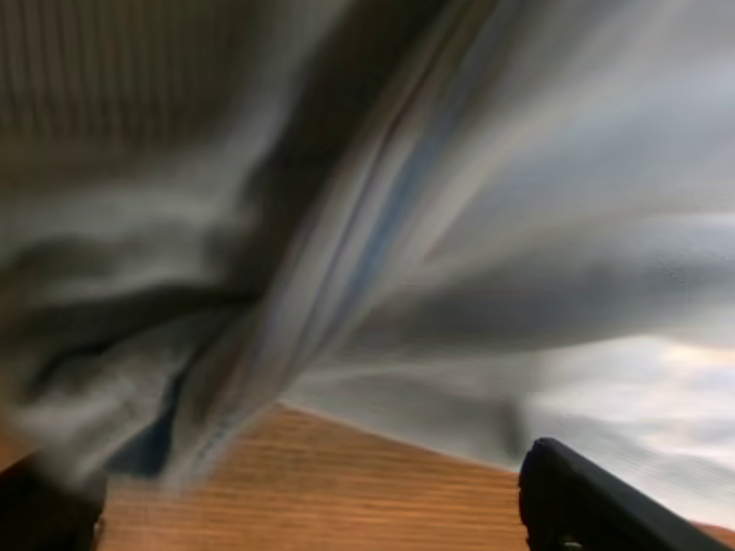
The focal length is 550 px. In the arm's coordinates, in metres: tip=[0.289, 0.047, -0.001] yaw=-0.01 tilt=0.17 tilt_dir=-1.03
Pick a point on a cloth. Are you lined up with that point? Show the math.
Cloth: pixel (422, 198)
Spot straight below the gripper: (309, 417)
Offset right in the image ≈ 0.016 m
Offset up in the image ≈ 0.046 m
Image right, in the arm's axes = (cos(yaw), sin(yaw)) = (cos(-0.01), sin(-0.01)) = (1.000, -0.010)
Image up, in the arm's axes = (-sin(yaw), cos(yaw)) = (0.010, 1.000)
Move = offset right · image right + offset up · image up = 0.016 · (1.000, -0.010) + 0.046 · (0.010, 1.000) = (0.016, 0.046) m
Target = tip + move = (0.289, 0.047) + (0.016, 0.046) = (0.305, 0.093) m
Length of the move = √(0.016² + 0.046²) = 0.049 m
Lined up (within 0.02 m)? 0.049 ≥ 0.02, so no
